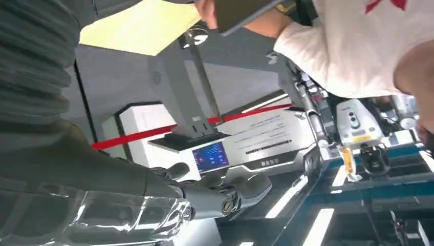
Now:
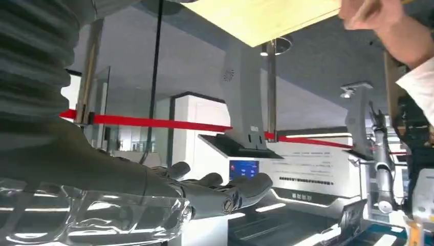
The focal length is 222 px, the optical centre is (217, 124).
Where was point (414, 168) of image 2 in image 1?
[332, 106]
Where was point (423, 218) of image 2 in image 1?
[349, 142]
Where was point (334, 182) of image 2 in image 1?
[292, 139]
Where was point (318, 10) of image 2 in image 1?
[188, 16]
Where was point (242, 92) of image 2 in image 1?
[174, 90]
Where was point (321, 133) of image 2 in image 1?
[266, 100]
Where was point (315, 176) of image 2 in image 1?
[274, 140]
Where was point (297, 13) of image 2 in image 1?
[174, 22]
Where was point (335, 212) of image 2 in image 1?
[300, 164]
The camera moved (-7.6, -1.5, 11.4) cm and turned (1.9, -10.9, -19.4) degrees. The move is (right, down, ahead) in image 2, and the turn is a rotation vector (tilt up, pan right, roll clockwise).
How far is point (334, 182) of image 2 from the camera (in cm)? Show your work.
In image 1: (292, 139)
Lens distortion: small
Corrected for the turn = (292, 139) rotated by (-1.9, 10.9, 19.4) degrees = (331, 182)
Disparity in x = 331 - 334 = -3 px, too small to triangulate
Depth by eye ≈ 638.5 cm
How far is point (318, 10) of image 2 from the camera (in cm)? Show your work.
In image 1: (188, 16)
Lens distortion: small
Corrected for the turn = (188, 16) rotated by (-1.9, 10.9, 19.4) degrees = (266, 28)
Disparity in x = 266 - 318 = -52 px
Pixels from centre = 266 - 217 = 49 px
Depth = (focal length * move right - pixels from centre * move ahead) / disparity = (222 * (-7.6) - 49 * 11.4) / (-52) = (-1687.2 - 558.6) / (-52) = -2245.8 / (-52) = 43.2 cm
